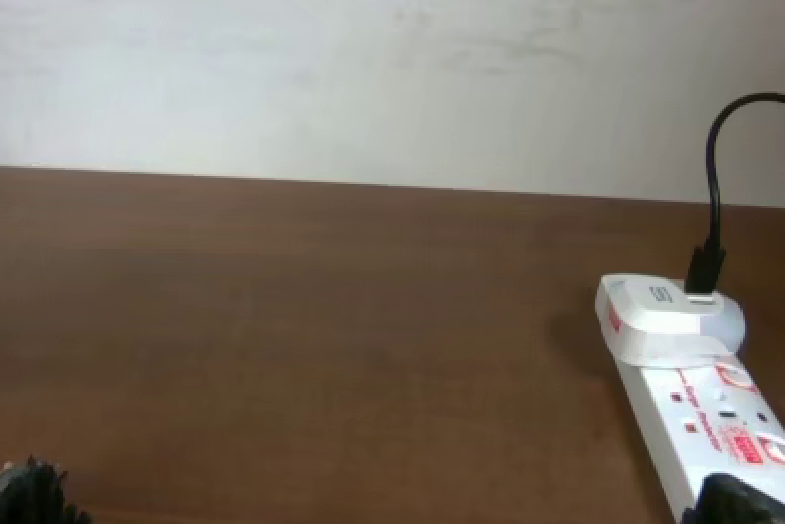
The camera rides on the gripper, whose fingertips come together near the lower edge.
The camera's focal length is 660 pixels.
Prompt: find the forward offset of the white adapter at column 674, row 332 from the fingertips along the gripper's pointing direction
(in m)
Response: 0.227 m

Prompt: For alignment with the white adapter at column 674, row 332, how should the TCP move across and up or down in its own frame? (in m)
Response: 0.152 m to the right, then 0.106 m down

